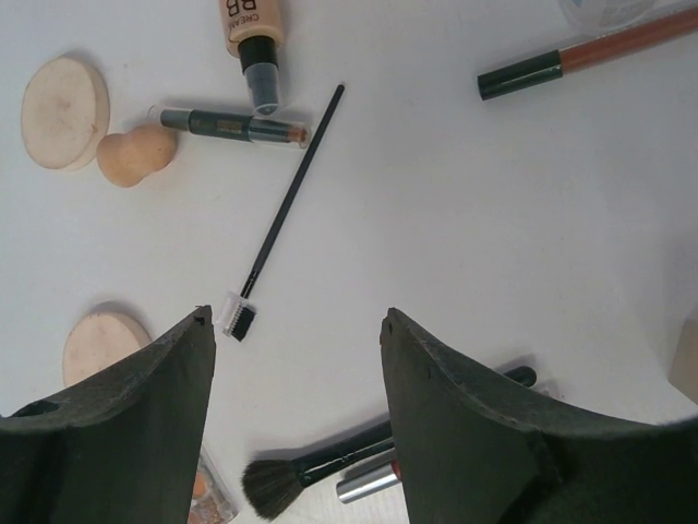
the tan BB cream bottle left/right of gripper:
left
the thin black spoolie brush @ (236, 317) lateral offset from jaws (cm; count right as positive):
-4.3
